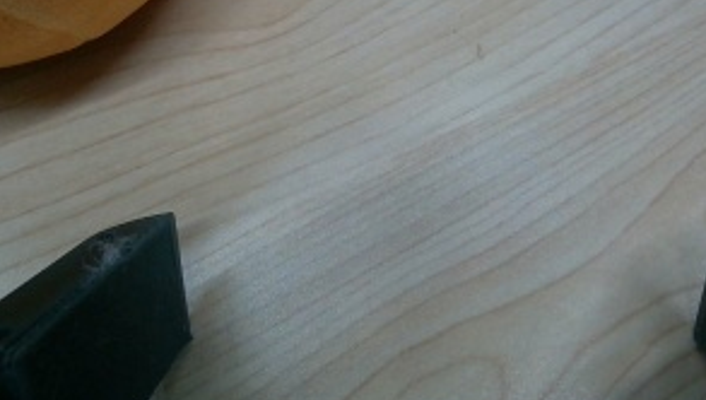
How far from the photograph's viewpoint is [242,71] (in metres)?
0.124

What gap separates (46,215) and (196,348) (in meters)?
0.044

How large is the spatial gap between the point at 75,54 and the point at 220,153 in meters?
0.047

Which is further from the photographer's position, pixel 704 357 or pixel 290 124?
pixel 290 124

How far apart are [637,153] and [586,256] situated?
0.028 m

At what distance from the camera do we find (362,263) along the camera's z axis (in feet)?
0.331

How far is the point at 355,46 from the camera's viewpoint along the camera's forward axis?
12.5 cm

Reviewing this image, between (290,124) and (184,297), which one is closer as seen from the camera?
(184,297)

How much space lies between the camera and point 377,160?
11.1cm

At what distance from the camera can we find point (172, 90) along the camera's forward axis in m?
0.123

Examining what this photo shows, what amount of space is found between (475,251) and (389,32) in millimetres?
59

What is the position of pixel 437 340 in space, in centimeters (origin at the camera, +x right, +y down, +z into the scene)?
(1.5, 2.6, 9.3)

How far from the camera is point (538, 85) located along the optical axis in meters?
0.117

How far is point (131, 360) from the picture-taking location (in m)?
0.074

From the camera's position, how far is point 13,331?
0.190 feet

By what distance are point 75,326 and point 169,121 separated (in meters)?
0.064

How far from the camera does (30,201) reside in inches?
4.42

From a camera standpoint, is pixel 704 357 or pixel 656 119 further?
pixel 656 119

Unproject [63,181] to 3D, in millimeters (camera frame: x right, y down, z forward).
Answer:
(-60, -4, 114)

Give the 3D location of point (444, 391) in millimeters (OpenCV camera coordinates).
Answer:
(16, 33, 89)

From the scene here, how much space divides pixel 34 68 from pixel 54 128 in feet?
0.061
